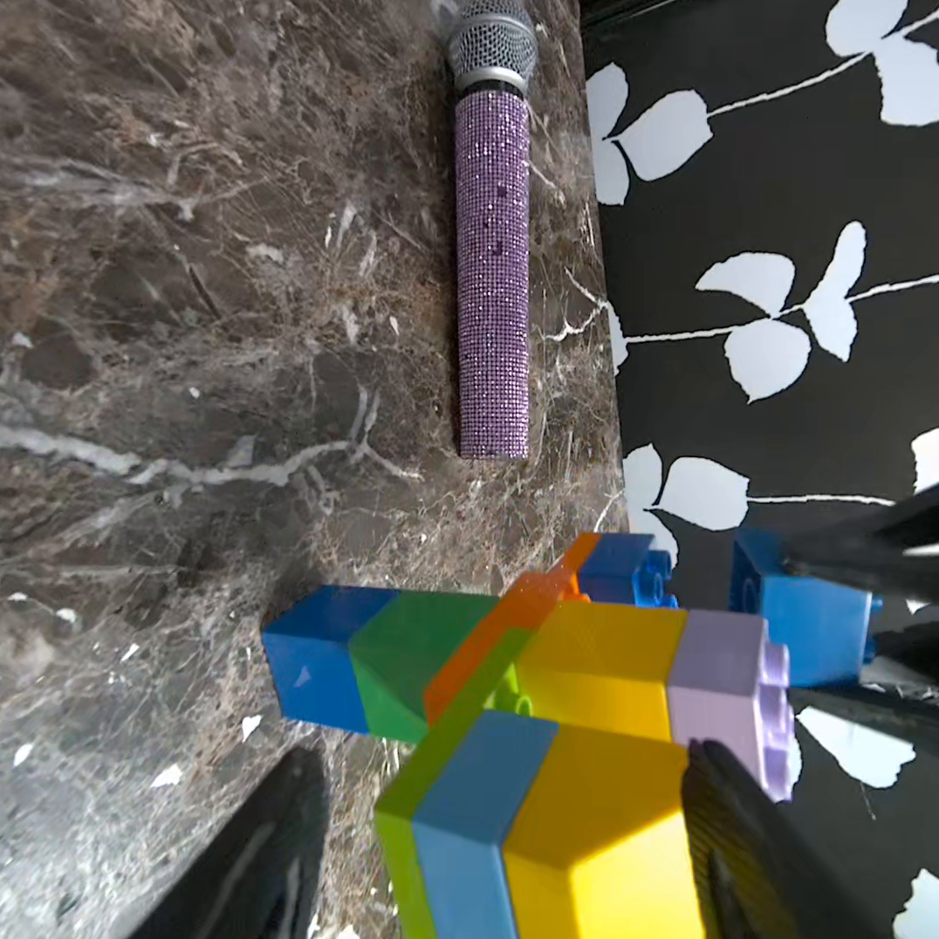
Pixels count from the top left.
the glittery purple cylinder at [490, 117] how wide Roughly 1.4 inches
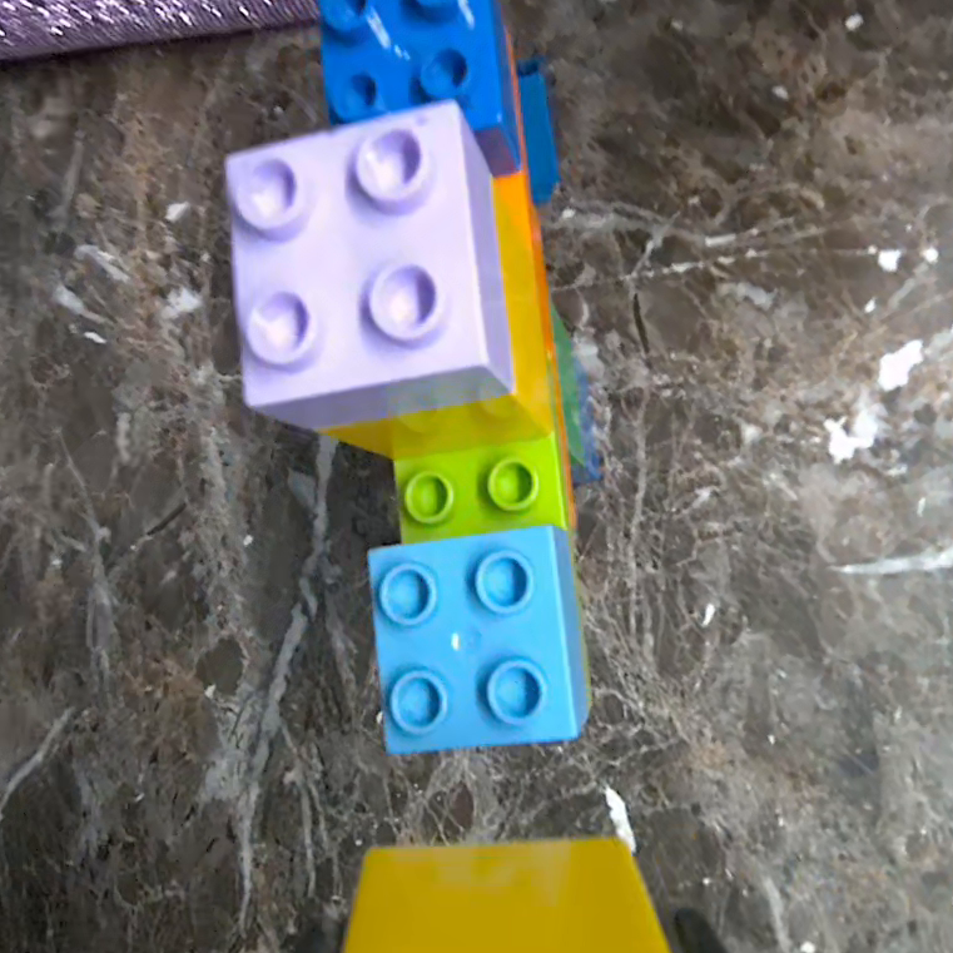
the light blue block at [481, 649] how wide Roughly 1.3 inches
